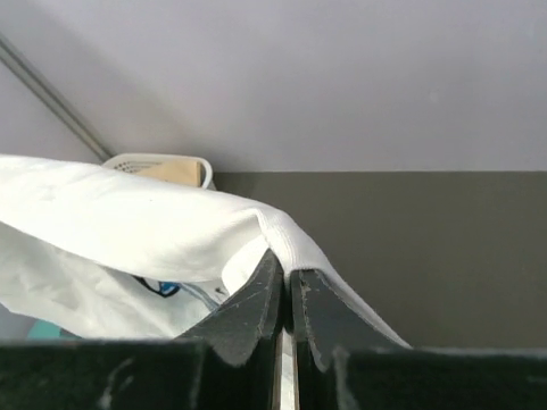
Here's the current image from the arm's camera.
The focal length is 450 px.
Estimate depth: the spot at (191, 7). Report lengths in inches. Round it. 26
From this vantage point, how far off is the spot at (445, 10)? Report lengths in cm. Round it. 53
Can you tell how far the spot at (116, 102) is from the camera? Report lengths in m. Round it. 0.93
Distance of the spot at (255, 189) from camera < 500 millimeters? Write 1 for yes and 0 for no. 0
